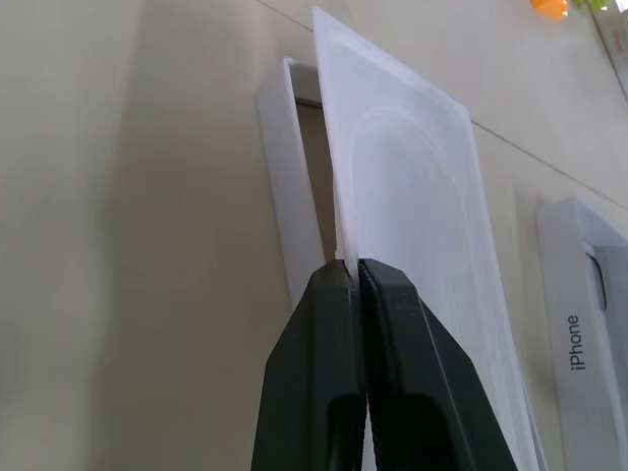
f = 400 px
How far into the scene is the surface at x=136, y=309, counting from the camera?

0.102 meters from the camera.

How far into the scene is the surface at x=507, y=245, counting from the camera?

0.222 meters from the camera.

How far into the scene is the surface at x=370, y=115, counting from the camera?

0.154 meters from the camera.

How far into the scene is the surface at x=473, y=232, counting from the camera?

0.183 meters from the camera.

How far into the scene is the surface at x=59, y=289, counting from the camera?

0.093 meters from the camera.

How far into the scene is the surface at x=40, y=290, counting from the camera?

0.091 meters from the camera.

